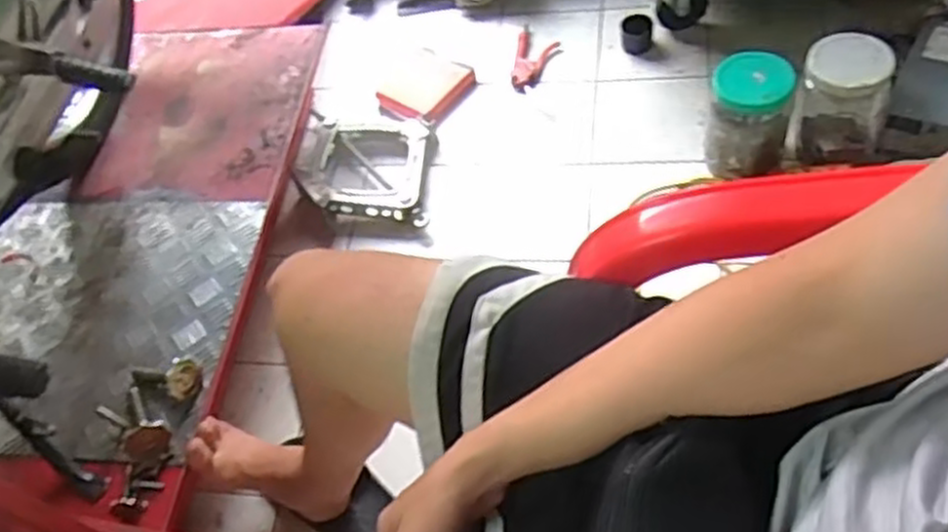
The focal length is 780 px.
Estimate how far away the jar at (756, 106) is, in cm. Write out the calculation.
Opposite edges: (750, 50), (750, 176)
Real size ≈ 19.1 cm
Apparent size = 176 - 50 = 126 px
Depth = focal length · real size / apparent size = 780 · 19.1 / 126 = 118.2 cm
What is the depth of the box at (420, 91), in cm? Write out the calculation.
Opposite edges: (383, 69), (459, 101)
Real size ≈ 15.5 cm
Apparent size = √((459 - 383)² + (101 - 69)²) = 82 px
Depth = focal length · real size / apparent size = 780 · 15.5 / 82 = 147.4 cm
